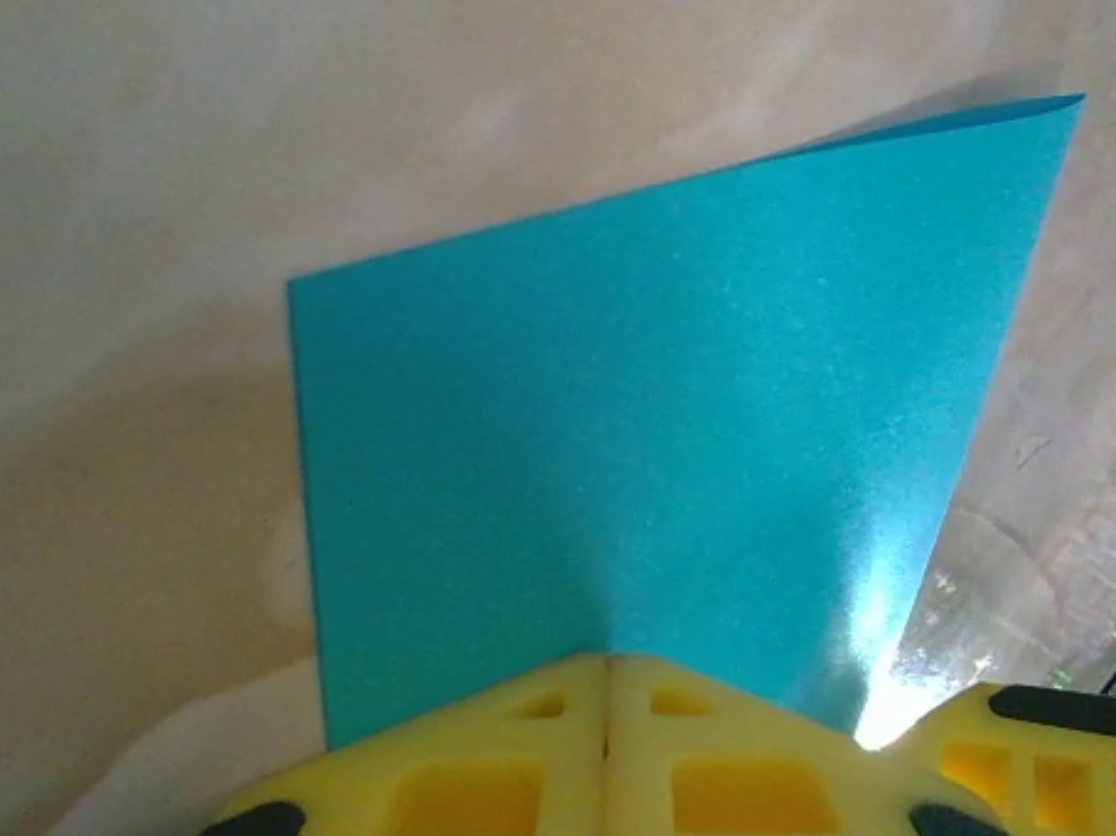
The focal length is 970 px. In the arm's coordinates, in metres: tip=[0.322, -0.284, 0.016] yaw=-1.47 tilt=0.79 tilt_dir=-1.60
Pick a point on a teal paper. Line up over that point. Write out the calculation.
Teal paper: pixel (664, 421)
Going straight down, the gripper lands at: (593, 694)
Error right in the image ≈ 0.008 m
Error up in the image ≈ 0.029 m
Image right, in the arm's axes = (cos(yaw), sin(yaw)) = (cos(-1.47), sin(-1.47)) = (0.101, -0.995)
Image up, in the arm's axes = (-sin(yaw), cos(yaw)) = (0.995, 0.101)
Move = error right × image right + error up × image up = 0.008 × (0.101, -0.995) + 0.029 × (0.995, 0.101) = (0.030, -0.005) m
Target = tip + move = (0.322, -0.284) + (0.030, -0.005) = (0.352, -0.289) m
Distance to move = √(0.030² + (-0.005)²) = 0.030 m
Lined up already (within 0.02 m)? 0.030 ≥ 0.02, so no
